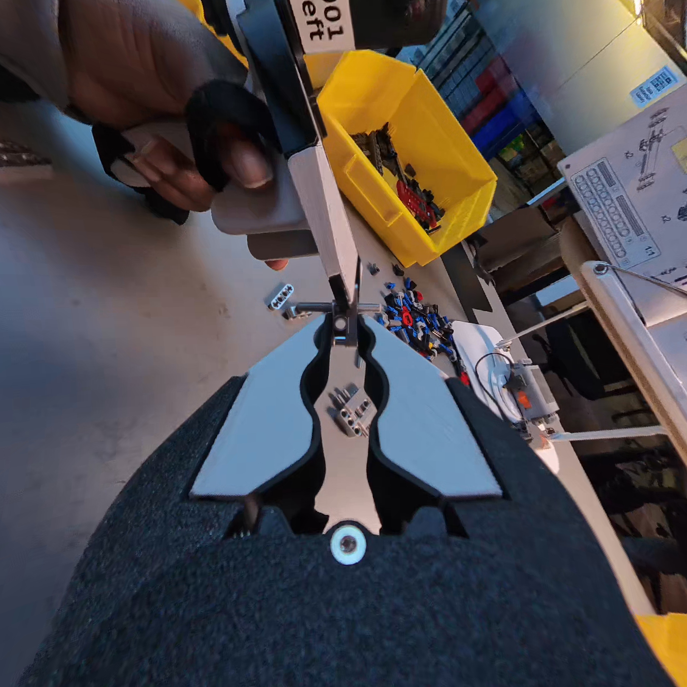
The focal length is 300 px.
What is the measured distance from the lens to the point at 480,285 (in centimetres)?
55.5

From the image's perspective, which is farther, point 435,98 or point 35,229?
point 435,98

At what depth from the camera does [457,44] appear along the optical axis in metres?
4.48

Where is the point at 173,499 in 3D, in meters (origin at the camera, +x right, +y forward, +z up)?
(-0.034, 0.062, -0.032)

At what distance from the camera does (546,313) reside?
354.4 centimetres

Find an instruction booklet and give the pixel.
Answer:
(653, 163)

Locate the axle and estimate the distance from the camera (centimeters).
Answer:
(313, 307), 14.3 centimeters

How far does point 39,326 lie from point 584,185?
423 mm

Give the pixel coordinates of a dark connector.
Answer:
[340, 326]

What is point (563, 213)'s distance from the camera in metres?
4.11

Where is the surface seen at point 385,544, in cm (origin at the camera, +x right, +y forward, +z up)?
(0.7, 5.1, -3.4)

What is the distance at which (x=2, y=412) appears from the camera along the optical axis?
0.12 m

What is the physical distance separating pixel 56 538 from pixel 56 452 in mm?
33

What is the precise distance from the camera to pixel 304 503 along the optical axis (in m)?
0.07

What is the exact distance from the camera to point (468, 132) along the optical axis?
451.0cm

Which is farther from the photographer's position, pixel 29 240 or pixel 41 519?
pixel 29 240

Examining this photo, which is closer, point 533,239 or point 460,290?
point 460,290

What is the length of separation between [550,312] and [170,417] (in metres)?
4.23

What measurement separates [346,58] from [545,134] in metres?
5.29

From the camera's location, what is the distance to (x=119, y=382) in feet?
0.50
